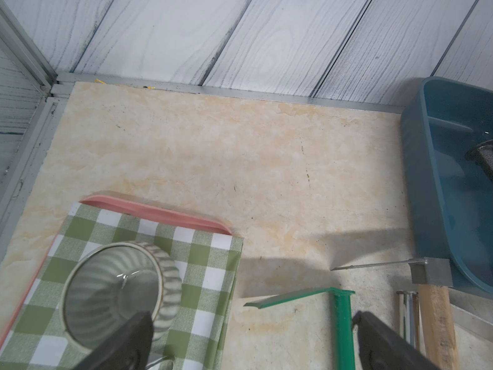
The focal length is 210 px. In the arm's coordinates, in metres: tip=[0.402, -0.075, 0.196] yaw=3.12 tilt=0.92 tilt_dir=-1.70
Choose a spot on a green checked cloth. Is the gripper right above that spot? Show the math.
Green checked cloth: pixel (36, 351)
Spot straight below the gripper: (226, 310)
Offset right in the picture ≈ -0.194 m
Offset up in the picture ≈ -0.034 m
Picture right, in the arm's axes = (cos(yaw), sin(yaw)) = (cos(3.12), sin(3.12)) = (-1.000, 0.022)
Picture up, in the arm's axes = (-sin(yaw), cos(yaw)) = (-0.022, -1.000)
Move = offset right * picture right + offset up * picture up = -0.194 * (-1.000, 0.022) + (-0.034) * (-0.022, -1.000) = (0.195, 0.030) m
New position = tip + move = (0.402, -0.075) + (0.195, 0.030) = (0.597, -0.045) m
Distance to move = sqrt(0.195^2 + 0.030^2) = 0.197 m
Lined up (within 0.02 m)? 0.197 >= 0.02, so no
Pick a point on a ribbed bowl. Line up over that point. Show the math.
Ribbed bowl: pixel (124, 281)
Spot straight below the gripper: (226, 310)
Offset right in the picture ≈ -0.124 m
Offset up in the picture ≈ 0.029 m
Picture right, in the arm's axes = (cos(yaw), sin(yaw)) = (cos(3.12), sin(3.12)) = (-1.000, 0.022)
Picture up, in the arm's axes = (-sin(yaw), cos(yaw)) = (-0.022, -1.000)
Move = offset right * picture right + offset up * picture up = -0.124 * (-1.000, 0.022) + 0.029 * (-0.022, -1.000) = (0.123, -0.032) m
New position = tip + move = (0.402, -0.075) + (0.123, -0.032) = (0.525, -0.107) m
Distance to move = sqrt(0.123^2 + (-0.032)^2) = 0.127 m
Lined up already (within 0.02 m)? 0.127 >= 0.02, so no
